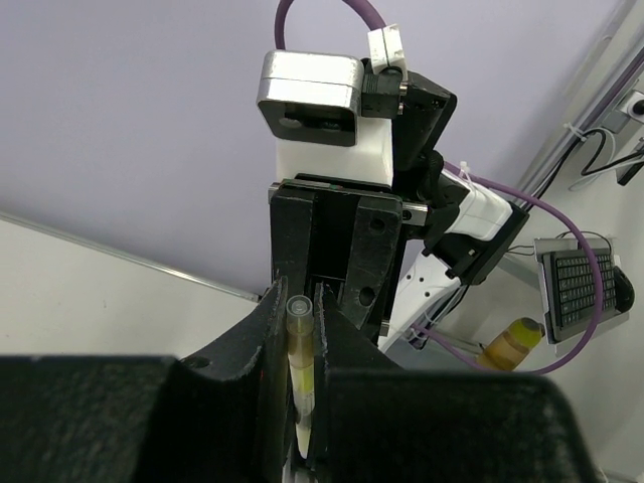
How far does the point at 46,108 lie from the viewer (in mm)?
675

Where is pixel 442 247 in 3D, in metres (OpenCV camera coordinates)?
(0.166, 0.004, 0.538)

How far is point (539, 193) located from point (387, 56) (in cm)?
66.4

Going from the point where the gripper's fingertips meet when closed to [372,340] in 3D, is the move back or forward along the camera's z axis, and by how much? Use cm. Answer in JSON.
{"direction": "forward", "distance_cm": 6.8}

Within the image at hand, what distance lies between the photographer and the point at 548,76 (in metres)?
0.669

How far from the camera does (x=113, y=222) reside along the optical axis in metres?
0.792

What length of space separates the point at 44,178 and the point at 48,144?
0.073 m

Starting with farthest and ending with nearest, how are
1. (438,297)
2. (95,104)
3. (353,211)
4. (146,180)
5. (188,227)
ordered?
(188,227)
(146,180)
(95,104)
(438,297)
(353,211)

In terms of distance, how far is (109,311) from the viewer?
653 mm

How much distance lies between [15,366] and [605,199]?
3.318 ft

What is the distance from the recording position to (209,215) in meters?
0.788

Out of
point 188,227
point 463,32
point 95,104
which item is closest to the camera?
point 463,32

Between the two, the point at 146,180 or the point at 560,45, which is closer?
the point at 560,45

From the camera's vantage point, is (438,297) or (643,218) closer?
(438,297)

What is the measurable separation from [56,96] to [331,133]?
2.284 ft

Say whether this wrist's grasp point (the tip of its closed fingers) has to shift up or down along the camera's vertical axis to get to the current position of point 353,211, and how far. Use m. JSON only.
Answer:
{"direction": "up", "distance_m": 0.033}

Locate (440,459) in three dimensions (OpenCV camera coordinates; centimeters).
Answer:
(0.9, 1.6, 2.9)

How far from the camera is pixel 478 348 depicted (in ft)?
3.361

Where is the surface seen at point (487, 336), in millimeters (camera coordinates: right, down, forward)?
(447, 247, 1049)

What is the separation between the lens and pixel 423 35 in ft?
2.073

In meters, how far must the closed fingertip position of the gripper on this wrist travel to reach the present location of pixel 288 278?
0.043

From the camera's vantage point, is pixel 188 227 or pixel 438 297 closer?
pixel 438 297

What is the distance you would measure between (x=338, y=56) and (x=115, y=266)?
0.715 meters

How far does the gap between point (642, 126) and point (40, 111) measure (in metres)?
1.015

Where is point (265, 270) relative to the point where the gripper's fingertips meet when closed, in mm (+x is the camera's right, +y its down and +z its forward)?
(-115, 39, 709)

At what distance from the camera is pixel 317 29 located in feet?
2.038

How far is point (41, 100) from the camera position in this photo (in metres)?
0.668
